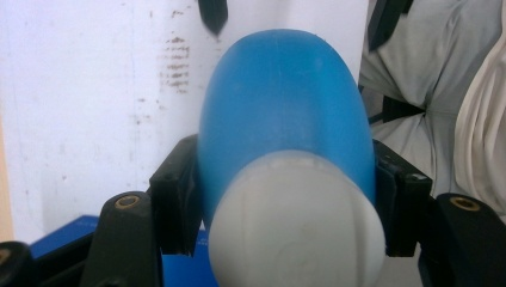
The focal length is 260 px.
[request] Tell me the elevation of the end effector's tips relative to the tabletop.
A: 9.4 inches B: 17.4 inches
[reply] A
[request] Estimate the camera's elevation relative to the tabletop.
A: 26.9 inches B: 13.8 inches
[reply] B
